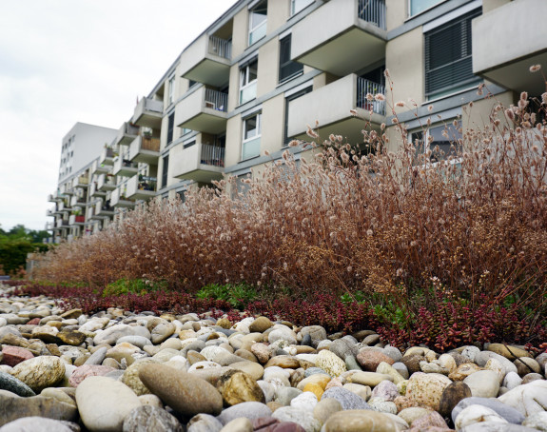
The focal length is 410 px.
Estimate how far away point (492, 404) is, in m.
2.064
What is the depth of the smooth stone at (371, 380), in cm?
261.7
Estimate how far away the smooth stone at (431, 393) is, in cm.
235.0
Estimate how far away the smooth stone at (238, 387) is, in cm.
226.4
